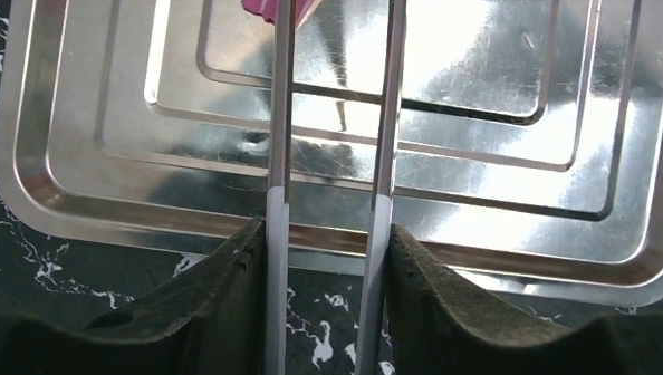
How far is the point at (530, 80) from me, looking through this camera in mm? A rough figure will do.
Around 246 millimeters.
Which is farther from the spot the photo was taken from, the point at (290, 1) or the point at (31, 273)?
The point at (31, 273), by depth.
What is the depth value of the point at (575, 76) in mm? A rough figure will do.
Looks like 247 millimeters.
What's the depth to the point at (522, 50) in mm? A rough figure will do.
It's about 245 millimeters away.
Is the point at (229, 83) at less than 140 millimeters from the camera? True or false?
false
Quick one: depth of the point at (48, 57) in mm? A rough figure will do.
It's 229 millimeters away.
